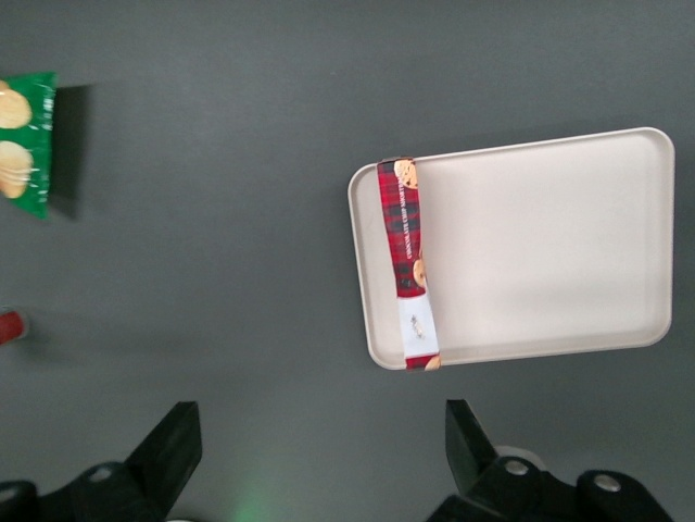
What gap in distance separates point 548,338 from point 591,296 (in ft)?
0.241

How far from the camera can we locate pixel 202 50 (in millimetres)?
506

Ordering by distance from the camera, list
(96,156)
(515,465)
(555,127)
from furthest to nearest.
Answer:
(96,156) > (555,127) > (515,465)

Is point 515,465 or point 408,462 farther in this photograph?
point 408,462

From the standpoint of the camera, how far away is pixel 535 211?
1.665 feet

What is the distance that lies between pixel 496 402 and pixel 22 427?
69.6 centimetres

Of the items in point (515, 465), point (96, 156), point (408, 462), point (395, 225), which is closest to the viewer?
point (515, 465)

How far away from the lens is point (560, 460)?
1.875 ft

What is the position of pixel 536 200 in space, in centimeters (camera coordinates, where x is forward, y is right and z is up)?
(50.5, 22.4, 7.9)

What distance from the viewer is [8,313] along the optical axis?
0.584 m

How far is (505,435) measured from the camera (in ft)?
1.872

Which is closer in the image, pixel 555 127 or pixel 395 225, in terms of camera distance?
pixel 395 225

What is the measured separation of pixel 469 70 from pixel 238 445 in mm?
584

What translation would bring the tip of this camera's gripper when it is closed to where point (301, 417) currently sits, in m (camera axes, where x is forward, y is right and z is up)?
(0.427, -0.057, -0.158)

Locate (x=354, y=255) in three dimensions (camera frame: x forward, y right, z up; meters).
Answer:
(0.539, 0.005, 0.015)

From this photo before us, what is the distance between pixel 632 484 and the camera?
93 mm

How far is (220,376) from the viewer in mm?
588

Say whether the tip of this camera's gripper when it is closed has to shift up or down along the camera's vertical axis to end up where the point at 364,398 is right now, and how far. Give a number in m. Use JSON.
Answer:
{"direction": "down", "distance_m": 0.128}

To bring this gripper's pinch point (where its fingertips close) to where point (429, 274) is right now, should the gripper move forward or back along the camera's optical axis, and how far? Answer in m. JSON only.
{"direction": "forward", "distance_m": 0.369}

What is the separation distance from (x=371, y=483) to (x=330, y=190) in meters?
0.416

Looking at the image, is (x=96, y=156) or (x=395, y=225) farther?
(x=96, y=156)

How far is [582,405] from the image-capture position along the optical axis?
55.3cm

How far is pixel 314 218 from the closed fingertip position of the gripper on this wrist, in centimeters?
38.9

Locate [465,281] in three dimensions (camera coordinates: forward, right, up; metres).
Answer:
(0.530, 0.144, -0.018)

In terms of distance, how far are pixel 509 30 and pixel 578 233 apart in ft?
0.814

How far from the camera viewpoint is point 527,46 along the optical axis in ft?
1.562

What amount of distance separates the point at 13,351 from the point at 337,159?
54.4cm
